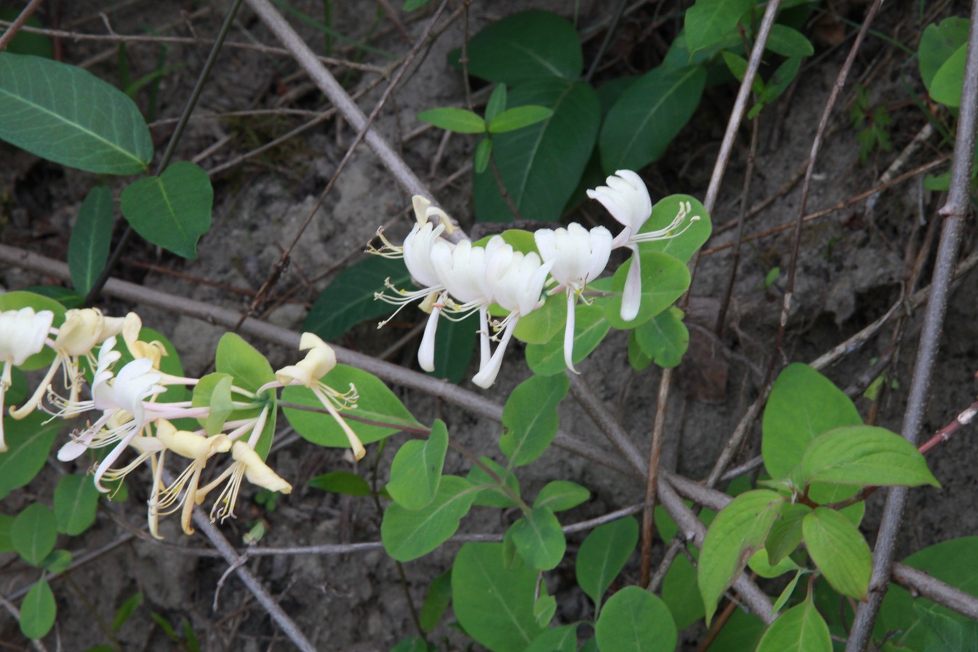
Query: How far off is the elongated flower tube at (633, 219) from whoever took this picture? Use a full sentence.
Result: Seen from the camera, the elongated flower tube at (633, 219) lies at a depth of 0.24m.
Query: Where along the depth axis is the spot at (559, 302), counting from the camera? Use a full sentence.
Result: The estimated depth of the spot at (559, 302) from the camera is 0.24m.
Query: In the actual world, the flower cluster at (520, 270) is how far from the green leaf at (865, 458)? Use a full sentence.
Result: A string stretched from the flower cluster at (520, 270) to the green leaf at (865, 458) would measure 0.08m.
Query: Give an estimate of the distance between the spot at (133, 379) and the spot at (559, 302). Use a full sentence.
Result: The spot at (133, 379) and the spot at (559, 302) are 0.10m apart.
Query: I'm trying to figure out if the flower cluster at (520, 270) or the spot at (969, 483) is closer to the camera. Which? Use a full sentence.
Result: In the comparison between the flower cluster at (520, 270) and the spot at (969, 483), the closer to the camera is the flower cluster at (520, 270).
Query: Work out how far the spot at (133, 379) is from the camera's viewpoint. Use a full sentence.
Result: The spot at (133, 379) has a depth from the camera of 0.24m.
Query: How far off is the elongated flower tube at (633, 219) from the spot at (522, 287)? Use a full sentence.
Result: The estimated distance from the elongated flower tube at (633, 219) to the spot at (522, 287) is 0.03m.
